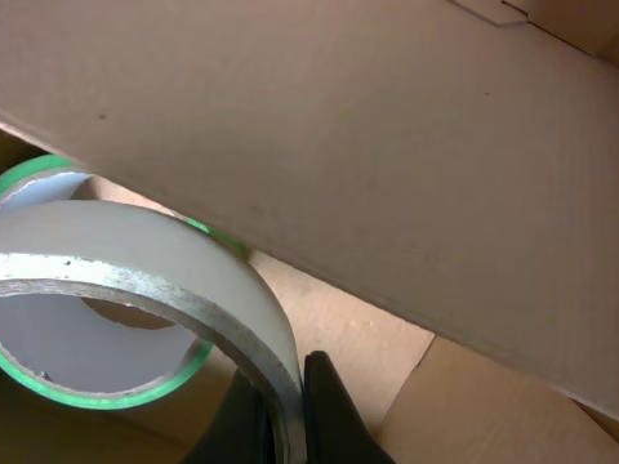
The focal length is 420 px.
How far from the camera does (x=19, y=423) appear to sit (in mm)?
174

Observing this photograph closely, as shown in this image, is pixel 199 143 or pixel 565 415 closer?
pixel 199 143

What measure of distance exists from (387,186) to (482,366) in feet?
0.295

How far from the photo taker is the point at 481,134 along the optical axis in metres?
0.117

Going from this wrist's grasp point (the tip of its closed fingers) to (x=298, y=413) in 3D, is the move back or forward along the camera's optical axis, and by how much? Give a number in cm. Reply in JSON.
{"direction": "back", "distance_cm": 1.8}

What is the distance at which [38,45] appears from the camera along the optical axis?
0.287ft

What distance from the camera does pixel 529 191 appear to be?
113mm

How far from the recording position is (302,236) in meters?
0.088

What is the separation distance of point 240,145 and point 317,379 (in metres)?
0.052

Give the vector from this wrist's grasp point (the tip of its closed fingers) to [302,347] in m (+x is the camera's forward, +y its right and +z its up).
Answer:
(0.100, 0.000, -0.019)

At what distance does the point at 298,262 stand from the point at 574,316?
0.222 feet

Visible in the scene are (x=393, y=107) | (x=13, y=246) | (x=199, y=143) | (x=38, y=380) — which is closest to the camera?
(x=13, y=246)

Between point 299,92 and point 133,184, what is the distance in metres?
0.047

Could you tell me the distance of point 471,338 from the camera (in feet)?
0.296

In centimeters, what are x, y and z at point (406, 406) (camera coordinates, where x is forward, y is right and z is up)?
(18.9, 4.4, -7.8)

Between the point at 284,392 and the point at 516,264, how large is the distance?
64mm

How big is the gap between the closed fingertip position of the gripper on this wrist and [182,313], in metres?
0.040

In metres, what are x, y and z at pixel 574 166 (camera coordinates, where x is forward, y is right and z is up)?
(0.122, 0.076, 0.019)

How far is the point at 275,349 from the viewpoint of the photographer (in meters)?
0.073

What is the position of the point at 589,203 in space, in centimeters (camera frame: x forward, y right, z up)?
(11.8, 7.7, 0.8)

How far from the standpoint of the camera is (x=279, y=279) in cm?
18.8

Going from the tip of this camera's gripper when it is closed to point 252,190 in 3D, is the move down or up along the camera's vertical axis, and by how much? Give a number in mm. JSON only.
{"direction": "up", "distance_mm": 43}

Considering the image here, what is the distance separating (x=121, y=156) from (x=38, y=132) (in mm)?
16

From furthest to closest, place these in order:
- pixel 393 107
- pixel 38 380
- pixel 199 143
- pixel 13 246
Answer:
pixel 38 380
pixel 393 107
pixel 199 143
pixel 13 246

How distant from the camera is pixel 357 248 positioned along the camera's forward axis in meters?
0.091

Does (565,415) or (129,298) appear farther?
(565,415)

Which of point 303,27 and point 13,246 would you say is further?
point 303,27
